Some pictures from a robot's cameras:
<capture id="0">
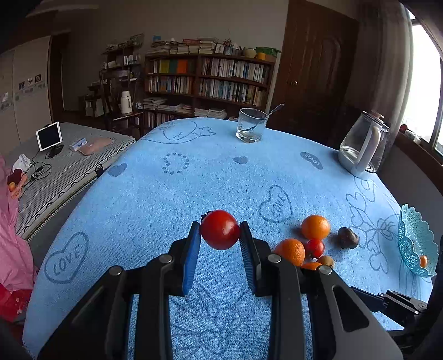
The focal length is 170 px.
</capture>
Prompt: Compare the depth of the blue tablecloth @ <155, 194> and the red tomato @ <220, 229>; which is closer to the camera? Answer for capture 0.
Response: The red tomato.

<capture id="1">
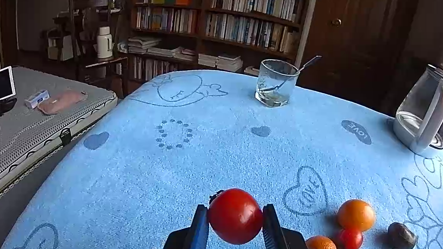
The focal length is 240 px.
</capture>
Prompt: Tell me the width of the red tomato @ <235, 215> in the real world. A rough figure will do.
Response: About 1 in.

